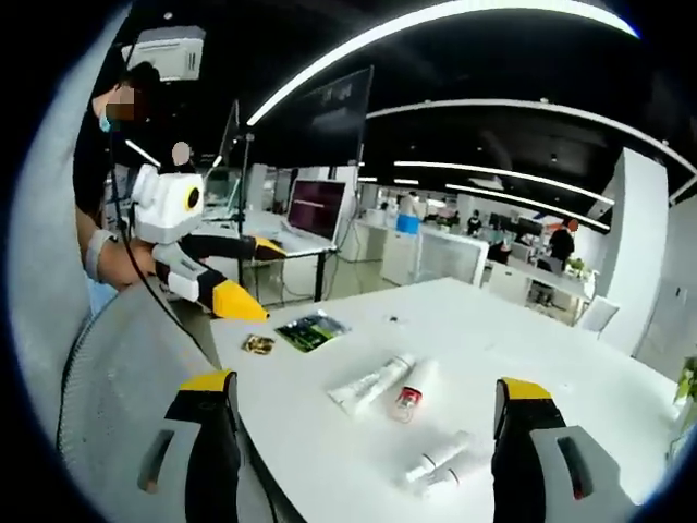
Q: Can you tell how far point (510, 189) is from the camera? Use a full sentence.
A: The photo places point (510, 189) at a depth of 481 centimeters.
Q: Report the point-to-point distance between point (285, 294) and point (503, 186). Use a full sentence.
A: The 3D distance between point (285, 294) and point (503, 186) comes to 572 centimeters.
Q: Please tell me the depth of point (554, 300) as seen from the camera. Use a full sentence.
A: In camera coordinates, point (554, 300) has a depth of 303 centimeters.
